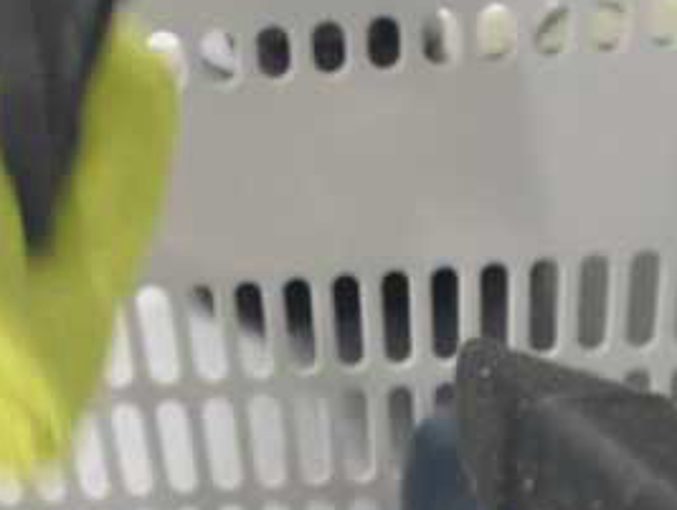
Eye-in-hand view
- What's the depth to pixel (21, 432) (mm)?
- 245 millimetres
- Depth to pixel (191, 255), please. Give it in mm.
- 417 millimetres
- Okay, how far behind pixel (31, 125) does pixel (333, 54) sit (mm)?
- 150 millimetres
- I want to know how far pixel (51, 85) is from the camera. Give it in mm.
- 245 millimetres
